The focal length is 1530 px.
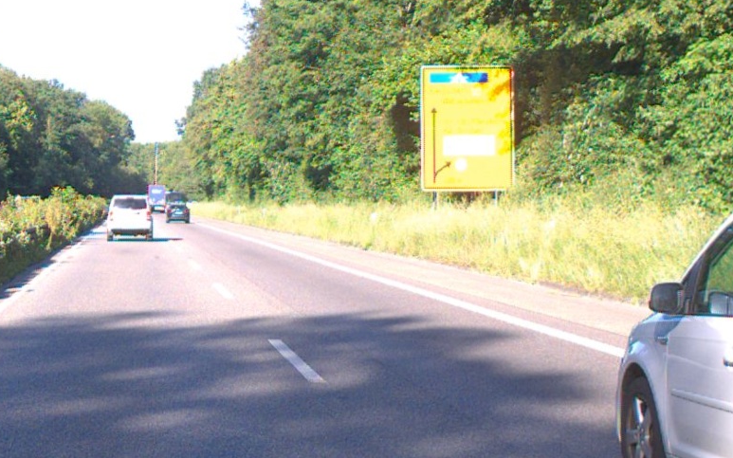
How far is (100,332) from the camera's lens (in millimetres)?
18145

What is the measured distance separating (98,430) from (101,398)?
1661mm

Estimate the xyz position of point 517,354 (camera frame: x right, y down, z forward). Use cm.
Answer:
(156, 125, 1645)

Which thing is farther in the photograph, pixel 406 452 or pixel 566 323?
pixel 566 323

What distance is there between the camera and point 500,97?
5277 centimetres

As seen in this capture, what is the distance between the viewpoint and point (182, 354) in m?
15.8

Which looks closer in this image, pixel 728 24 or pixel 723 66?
pixel 723 66

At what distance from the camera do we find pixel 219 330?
18.8 meters

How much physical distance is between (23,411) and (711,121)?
81.4 feet

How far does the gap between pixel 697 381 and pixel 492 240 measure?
30049 mm

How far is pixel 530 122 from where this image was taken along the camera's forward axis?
54.9 m

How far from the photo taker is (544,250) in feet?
106

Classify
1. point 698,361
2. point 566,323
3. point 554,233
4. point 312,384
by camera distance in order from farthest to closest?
point 554,233, point 566,323, point 312,384, point 698,361

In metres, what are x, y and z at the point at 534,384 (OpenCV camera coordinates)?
(1.45, 1.30, 13.76)

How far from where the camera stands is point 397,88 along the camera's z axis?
204ft

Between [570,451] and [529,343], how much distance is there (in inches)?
308

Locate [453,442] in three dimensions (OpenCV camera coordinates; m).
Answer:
(0.56, 1.34, 10.26)

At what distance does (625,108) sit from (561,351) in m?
25.3

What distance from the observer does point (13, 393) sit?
40.7ft

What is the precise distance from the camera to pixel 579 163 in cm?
4443

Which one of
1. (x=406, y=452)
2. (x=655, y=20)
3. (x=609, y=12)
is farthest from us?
(x=609, y=12)

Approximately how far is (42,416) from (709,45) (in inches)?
1035
